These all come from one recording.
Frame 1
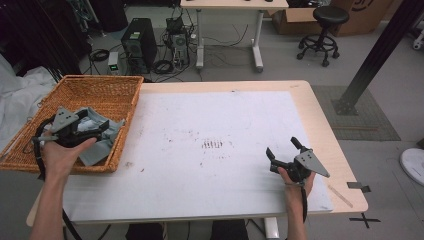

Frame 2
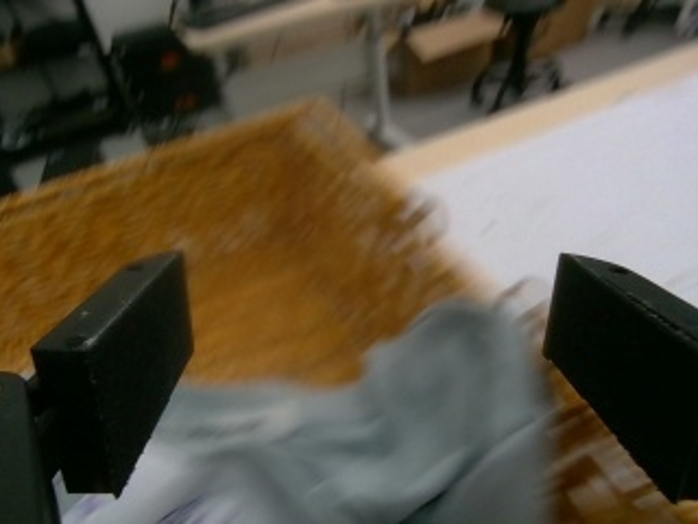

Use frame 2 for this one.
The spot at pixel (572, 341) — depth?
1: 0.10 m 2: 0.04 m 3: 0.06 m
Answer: 1
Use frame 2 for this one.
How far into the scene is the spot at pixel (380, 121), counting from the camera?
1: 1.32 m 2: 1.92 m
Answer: 2
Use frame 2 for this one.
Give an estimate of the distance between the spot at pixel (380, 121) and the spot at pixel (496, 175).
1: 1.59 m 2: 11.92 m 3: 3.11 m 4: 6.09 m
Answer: 1
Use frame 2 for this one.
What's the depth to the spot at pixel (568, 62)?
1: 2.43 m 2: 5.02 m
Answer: 1
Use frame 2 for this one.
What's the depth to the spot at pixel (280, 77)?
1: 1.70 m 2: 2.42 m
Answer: 1
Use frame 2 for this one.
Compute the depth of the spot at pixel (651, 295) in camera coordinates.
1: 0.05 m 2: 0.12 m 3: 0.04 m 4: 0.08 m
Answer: 4
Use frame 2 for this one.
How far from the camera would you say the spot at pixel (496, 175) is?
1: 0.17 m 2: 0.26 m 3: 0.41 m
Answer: 3
